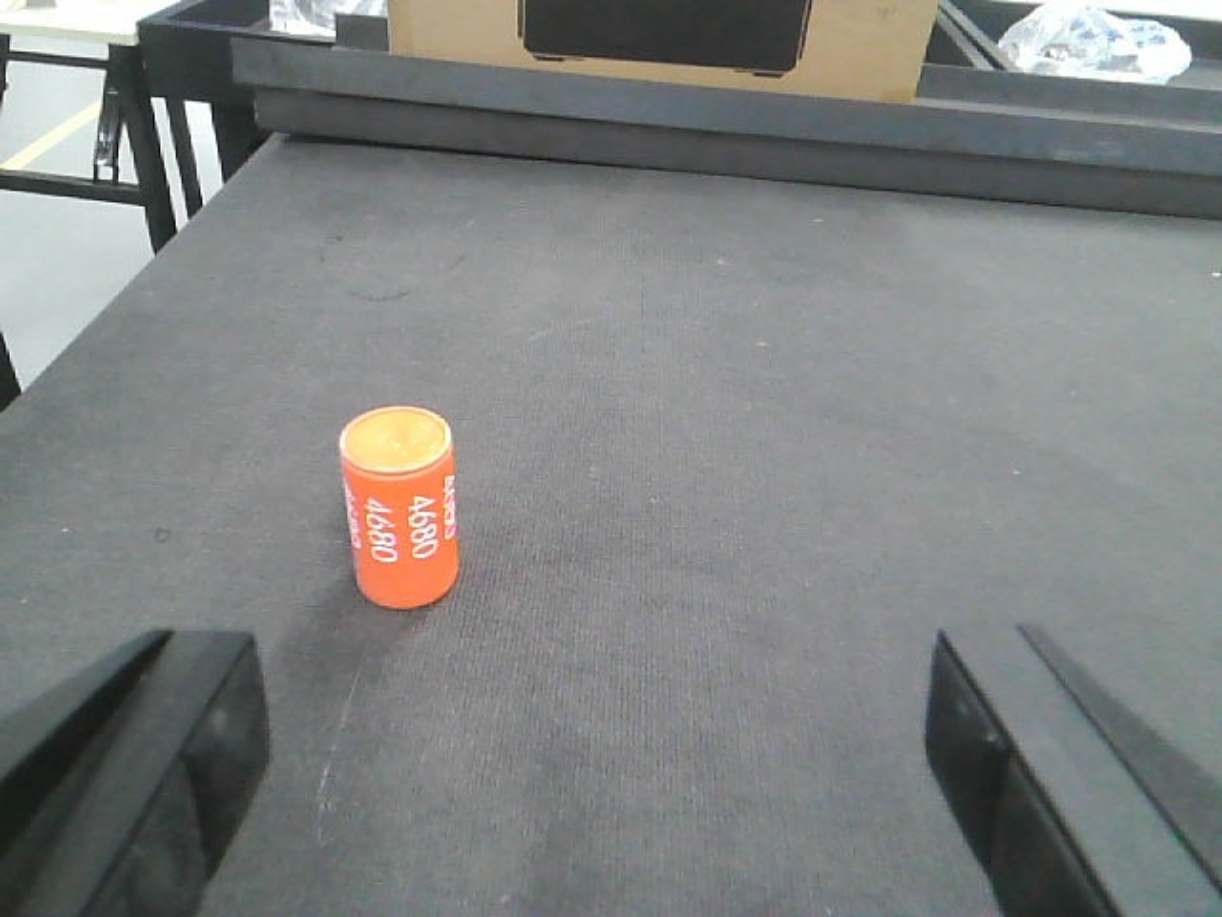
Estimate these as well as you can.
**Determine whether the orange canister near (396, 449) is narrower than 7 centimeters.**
yes

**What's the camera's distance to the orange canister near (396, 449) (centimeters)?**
38.5 centimeters

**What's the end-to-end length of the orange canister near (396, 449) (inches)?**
3.5 inches

